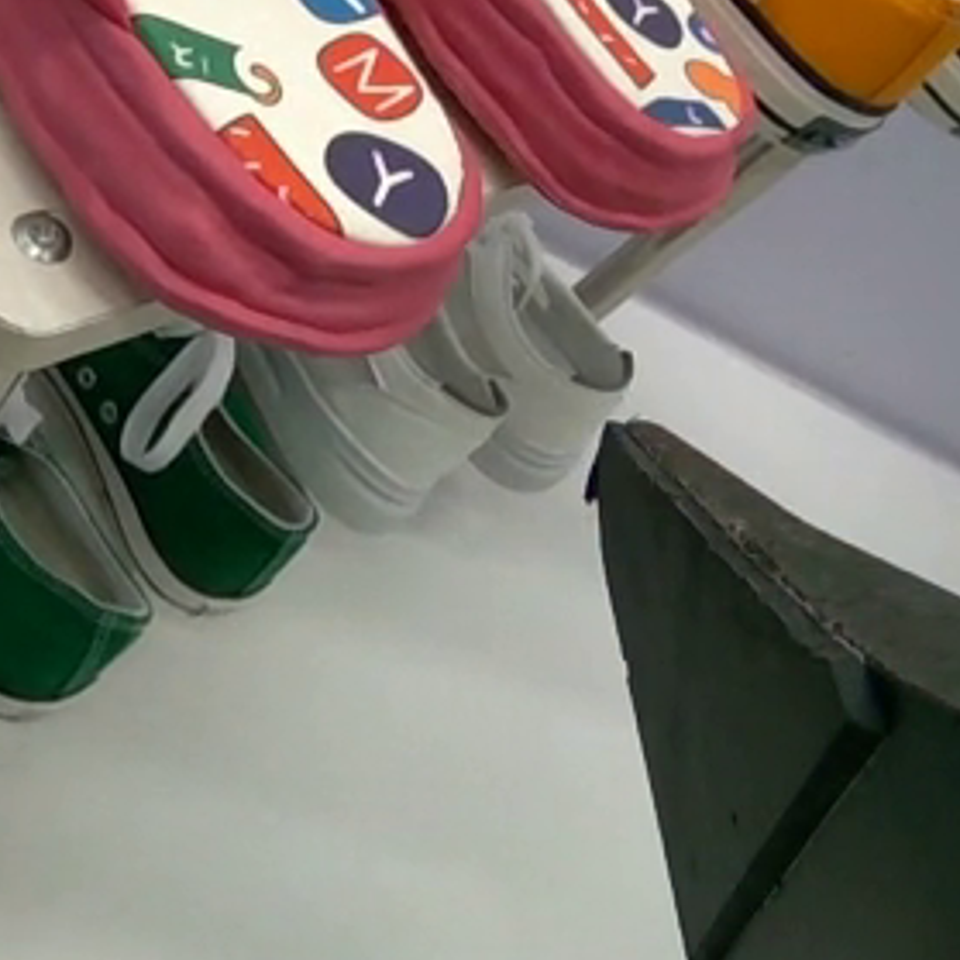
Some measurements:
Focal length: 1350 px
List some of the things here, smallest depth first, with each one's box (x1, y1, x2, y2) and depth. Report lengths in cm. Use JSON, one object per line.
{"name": "green sneaker", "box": [28, 334, 317, 612], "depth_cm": 51.4}
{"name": "white shoe", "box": [241, 320, 509, 533], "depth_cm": 57.1}
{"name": "white shoe", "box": [440, 213, 633, 492], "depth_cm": 61.8}

